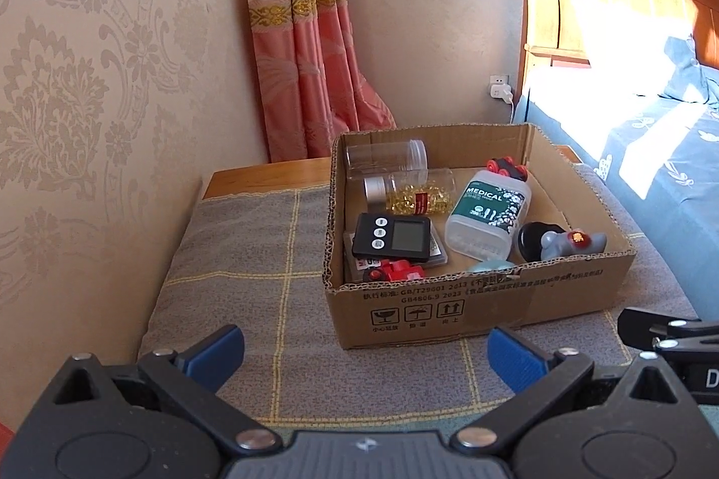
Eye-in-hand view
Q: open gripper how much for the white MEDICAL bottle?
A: approximately 63 millimeters
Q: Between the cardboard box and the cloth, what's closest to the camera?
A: the cardboard box
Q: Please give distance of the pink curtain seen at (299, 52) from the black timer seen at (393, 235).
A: approximately 664 millimeters
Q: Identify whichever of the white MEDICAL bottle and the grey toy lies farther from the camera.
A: the white MEDICAL bottle
